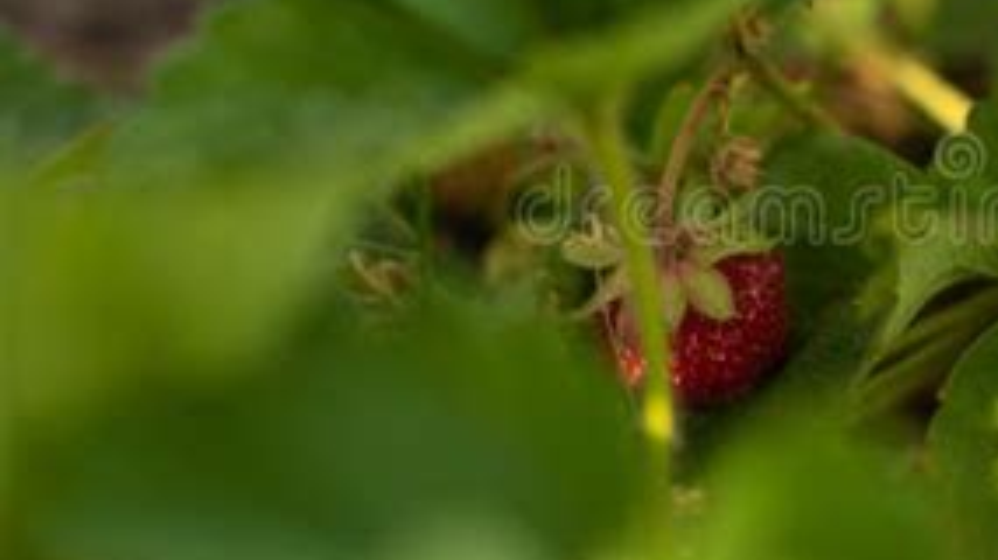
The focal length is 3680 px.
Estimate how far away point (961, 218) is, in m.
0.483
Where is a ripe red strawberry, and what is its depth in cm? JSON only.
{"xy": [719, 341], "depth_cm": 51.6}
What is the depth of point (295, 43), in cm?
40.8
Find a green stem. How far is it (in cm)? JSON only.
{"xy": [639, 288], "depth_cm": 41.1}
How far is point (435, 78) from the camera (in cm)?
40.5
